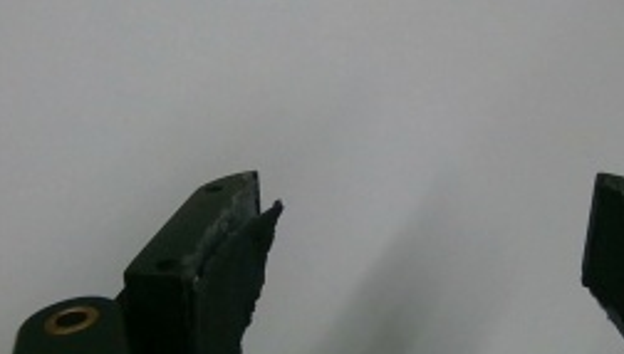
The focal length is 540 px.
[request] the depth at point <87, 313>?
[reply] 7.2 cm
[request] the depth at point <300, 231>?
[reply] 18.2 cm
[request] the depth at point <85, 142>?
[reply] 19.6 cm
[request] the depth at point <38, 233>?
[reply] 17.7 cm
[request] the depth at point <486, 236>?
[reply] 18.5 cm
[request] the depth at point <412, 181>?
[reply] 19.5 cm
